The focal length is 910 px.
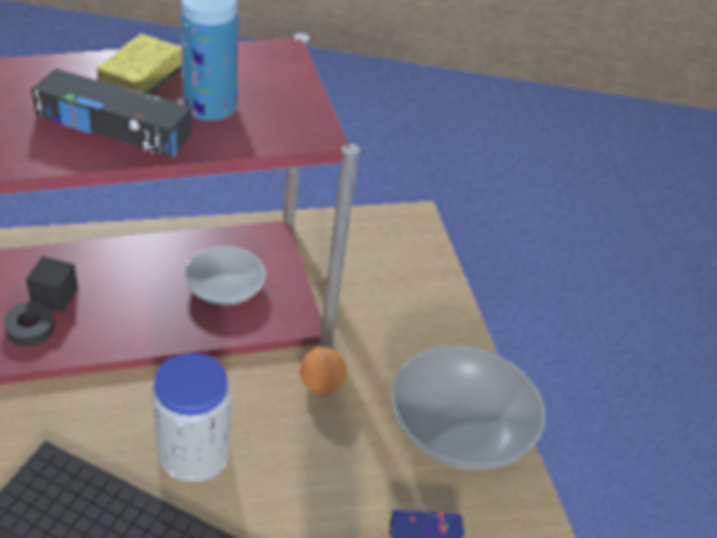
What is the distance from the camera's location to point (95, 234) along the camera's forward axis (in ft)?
4.451

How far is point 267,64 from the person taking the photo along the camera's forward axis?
1139 mm

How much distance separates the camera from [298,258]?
134.1 centimetres

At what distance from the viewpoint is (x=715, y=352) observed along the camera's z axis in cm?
256.0

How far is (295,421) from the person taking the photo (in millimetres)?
1143

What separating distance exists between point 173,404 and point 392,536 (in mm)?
290

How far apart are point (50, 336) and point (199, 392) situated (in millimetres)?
309

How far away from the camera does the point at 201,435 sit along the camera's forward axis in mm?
994

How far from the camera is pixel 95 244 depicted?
1.316 m

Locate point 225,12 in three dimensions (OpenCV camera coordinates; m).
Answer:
(-0.141, -0.266, 0.954)

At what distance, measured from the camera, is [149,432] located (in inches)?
43.40

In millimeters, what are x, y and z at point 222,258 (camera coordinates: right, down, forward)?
(-198, -15, 1302)

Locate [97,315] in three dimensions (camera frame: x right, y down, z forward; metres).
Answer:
(-0.359, 0.063, 1.213)

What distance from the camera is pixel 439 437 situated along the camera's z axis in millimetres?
1146
